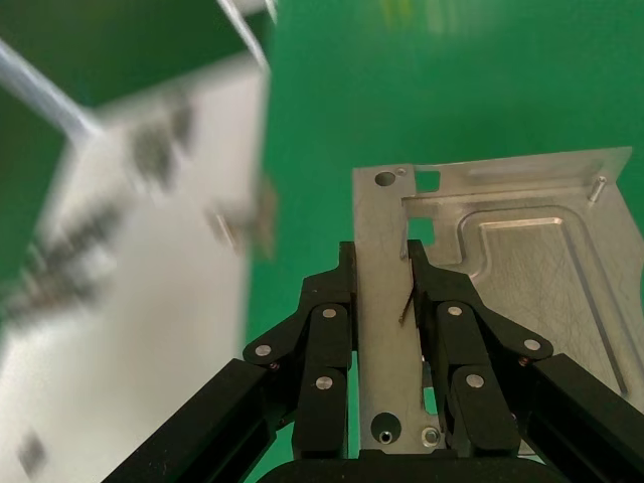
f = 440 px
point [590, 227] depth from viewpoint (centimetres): 18
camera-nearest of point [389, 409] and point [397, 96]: point [389, 409]
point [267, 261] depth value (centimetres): 36
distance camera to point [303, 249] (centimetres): 35
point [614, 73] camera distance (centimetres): 32
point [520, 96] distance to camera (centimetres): 34
